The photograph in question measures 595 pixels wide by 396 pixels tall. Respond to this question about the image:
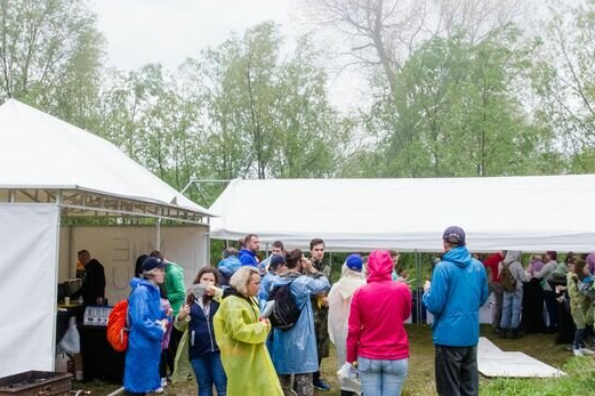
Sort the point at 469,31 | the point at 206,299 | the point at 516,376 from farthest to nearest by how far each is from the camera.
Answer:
1. the point at 469,31
2. the point at 516,376
3. the point at 206,299

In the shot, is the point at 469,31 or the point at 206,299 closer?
the point at 206,299

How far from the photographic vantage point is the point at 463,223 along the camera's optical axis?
10991mm

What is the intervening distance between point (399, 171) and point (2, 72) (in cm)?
1280

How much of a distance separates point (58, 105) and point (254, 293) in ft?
59.8

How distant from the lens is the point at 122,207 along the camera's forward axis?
812 centimetres

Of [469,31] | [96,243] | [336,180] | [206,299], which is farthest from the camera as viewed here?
[469,31]

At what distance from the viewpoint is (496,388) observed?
272 inches

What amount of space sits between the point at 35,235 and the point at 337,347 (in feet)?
9.47

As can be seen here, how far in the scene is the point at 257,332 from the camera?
4.76 m

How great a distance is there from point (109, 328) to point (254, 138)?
14814mm

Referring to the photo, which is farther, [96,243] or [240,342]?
[96,243]

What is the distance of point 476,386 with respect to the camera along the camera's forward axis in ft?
15.8

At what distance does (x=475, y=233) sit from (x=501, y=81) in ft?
32.3

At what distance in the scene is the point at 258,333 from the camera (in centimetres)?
477

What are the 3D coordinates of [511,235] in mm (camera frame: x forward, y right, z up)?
(10417, 3345, -597)

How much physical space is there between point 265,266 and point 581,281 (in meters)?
5.39

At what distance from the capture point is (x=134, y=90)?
20.5 metres

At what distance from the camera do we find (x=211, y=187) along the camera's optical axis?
18964 mm

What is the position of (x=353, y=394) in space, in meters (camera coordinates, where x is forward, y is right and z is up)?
(6.22, 0.53, -1.88)

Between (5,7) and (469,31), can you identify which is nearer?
(5,7)

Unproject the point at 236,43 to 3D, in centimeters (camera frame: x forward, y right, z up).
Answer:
(2018, -187, 472)

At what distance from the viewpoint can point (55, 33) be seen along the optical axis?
20.9m
